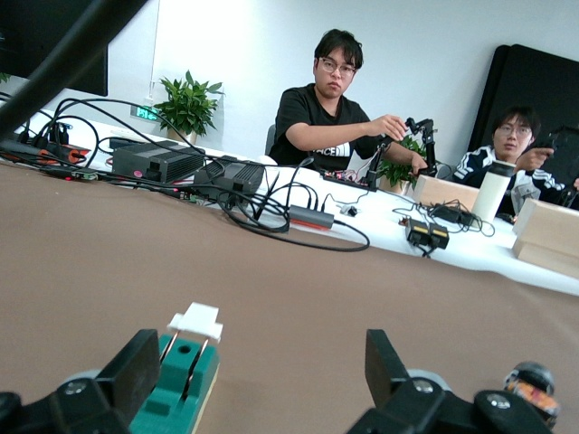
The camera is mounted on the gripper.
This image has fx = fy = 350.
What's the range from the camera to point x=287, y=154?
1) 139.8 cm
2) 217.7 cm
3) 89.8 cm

1)

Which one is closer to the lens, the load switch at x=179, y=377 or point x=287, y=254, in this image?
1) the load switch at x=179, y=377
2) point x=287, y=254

1)

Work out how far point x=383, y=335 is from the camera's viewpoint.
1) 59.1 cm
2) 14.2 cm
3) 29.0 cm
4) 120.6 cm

2)

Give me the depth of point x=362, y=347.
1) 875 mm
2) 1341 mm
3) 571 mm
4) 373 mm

4)

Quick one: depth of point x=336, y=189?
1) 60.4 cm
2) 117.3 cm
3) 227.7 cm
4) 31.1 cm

2)

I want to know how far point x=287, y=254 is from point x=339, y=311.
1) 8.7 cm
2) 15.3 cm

2)

